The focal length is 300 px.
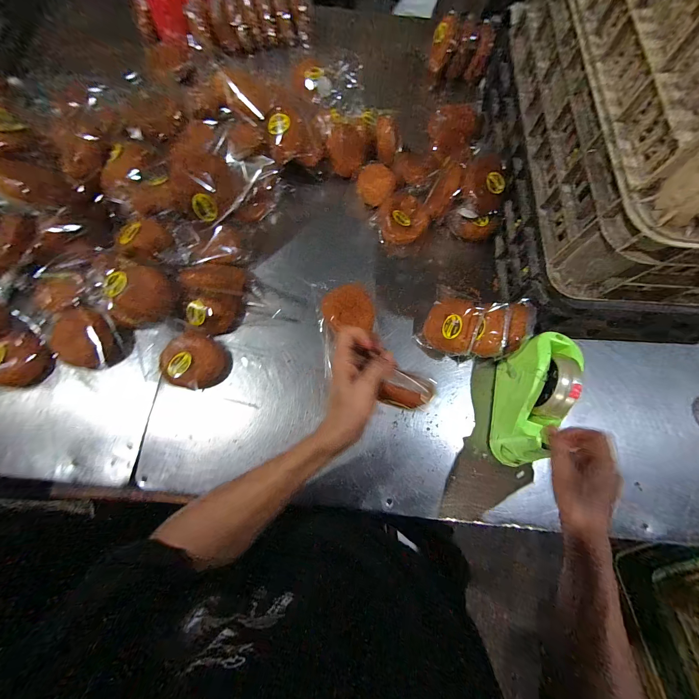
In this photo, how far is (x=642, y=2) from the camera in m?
0.308

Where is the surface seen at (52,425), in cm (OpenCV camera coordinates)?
(-49.6, 12.7, 49.6)

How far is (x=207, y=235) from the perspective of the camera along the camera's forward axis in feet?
1.599

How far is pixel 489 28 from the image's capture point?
2.238 ft

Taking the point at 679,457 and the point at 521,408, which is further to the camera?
the point at 679,457

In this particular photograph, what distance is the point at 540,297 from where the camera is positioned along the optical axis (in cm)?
46.3

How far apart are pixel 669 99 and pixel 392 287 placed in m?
0.384

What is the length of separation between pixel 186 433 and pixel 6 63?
1.020 metres

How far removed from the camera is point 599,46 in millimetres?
367

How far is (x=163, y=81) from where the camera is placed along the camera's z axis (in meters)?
0.526

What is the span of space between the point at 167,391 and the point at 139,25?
853mm

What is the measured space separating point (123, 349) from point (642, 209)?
0.738 meters

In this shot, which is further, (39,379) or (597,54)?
(39,379)

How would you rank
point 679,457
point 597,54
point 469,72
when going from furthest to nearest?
point 469,72, point 679,457, point 597,54

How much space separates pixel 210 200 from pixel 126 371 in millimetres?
322

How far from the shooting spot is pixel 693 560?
929 mm

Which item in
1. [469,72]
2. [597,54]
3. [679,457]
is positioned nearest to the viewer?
[597,54]

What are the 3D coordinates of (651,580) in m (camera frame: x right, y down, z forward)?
(0.983, 0.752, 0.965)

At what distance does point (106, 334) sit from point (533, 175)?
750 millimetres

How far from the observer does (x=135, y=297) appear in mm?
502

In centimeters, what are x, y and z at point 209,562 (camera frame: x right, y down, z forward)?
(-13.3, 20.3, 28.2)

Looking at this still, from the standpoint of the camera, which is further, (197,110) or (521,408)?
(197,110)

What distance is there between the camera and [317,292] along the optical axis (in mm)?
555
